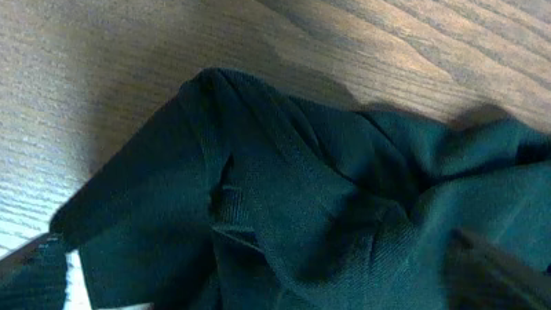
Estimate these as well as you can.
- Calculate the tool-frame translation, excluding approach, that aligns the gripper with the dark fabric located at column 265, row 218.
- right: 9 millimetres / down: 58 millimetres
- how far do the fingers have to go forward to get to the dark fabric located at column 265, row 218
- 77 millimetres
